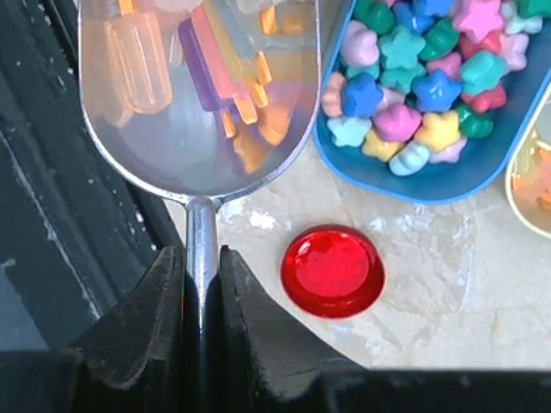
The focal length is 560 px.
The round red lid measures 6.3 cm across.
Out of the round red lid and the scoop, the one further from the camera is the round red lid.
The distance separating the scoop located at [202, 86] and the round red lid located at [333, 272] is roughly 25.7 cm.
